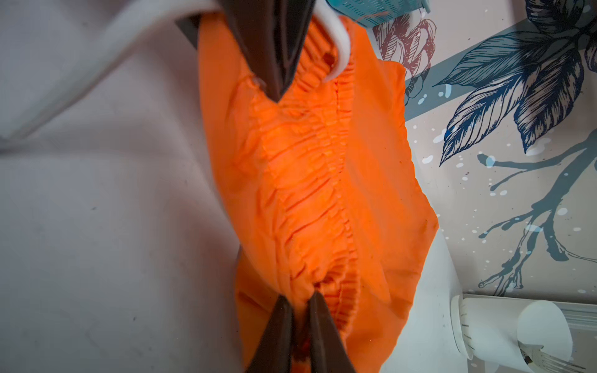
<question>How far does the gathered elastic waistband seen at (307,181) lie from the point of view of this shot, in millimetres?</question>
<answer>93 mm</answer>
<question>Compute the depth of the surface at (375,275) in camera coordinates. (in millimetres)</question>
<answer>215 mm</answer>
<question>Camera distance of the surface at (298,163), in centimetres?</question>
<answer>9.2 cm</answer>
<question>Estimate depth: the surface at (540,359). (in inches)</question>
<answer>15.2 in</answer>
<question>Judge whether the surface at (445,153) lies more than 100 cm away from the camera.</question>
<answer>no</answer>
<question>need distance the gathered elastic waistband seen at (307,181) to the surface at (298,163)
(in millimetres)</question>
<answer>8 mm</answer>
